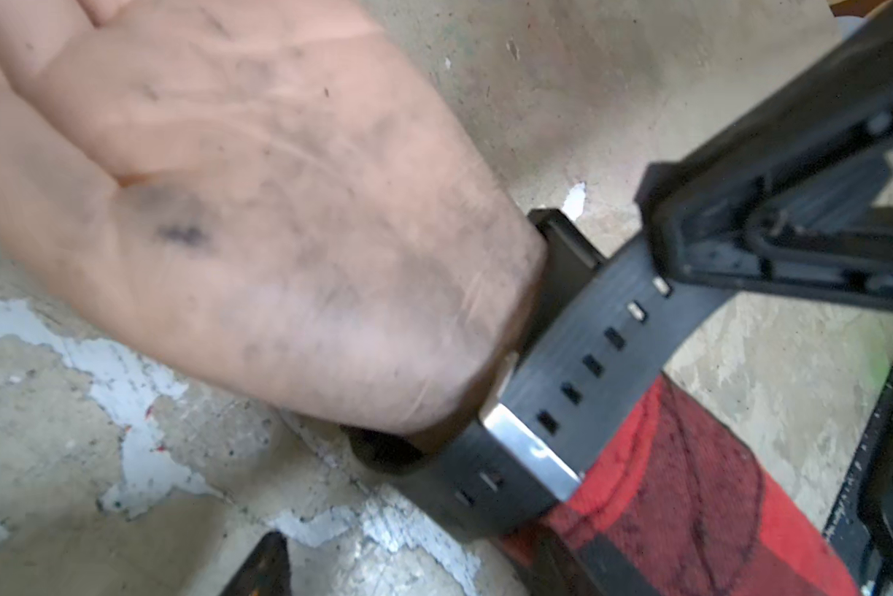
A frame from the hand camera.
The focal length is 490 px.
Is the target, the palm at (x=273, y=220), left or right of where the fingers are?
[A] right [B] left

B

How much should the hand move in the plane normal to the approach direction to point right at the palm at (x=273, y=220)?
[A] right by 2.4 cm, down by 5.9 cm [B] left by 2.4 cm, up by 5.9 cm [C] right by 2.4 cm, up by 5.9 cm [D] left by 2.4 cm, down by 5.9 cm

B

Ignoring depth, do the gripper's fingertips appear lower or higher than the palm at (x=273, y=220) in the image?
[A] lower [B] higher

A

